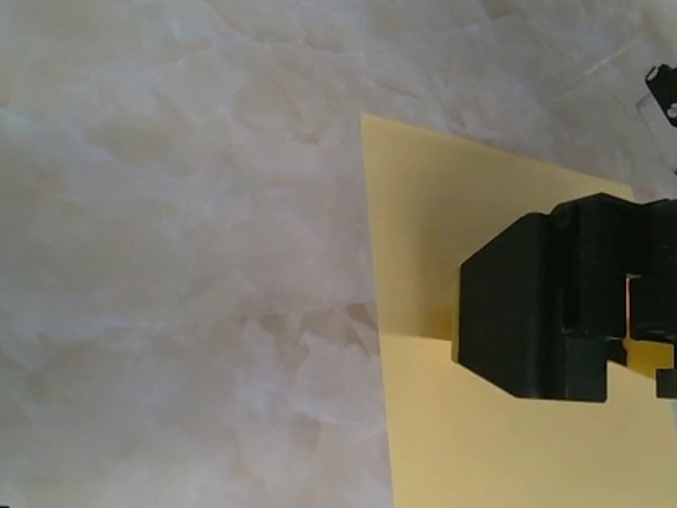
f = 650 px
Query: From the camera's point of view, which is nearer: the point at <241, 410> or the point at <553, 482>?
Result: point at <241, 410>
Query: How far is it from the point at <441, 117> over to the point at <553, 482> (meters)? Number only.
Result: 0.169
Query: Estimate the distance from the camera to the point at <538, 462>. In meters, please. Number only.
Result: 0.270
